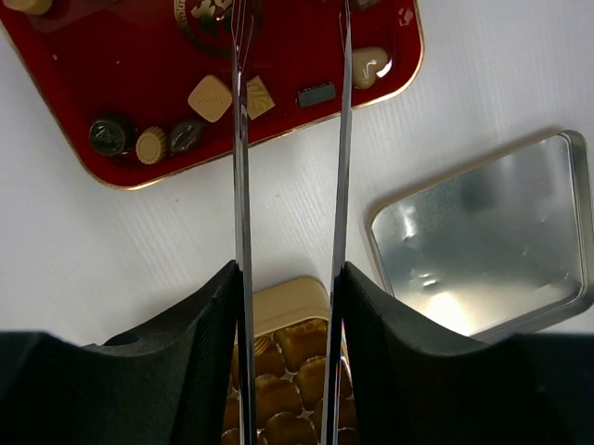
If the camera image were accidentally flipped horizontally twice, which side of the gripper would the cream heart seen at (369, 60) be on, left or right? right
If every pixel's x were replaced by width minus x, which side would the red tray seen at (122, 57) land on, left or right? right
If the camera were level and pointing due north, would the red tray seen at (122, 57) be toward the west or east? west
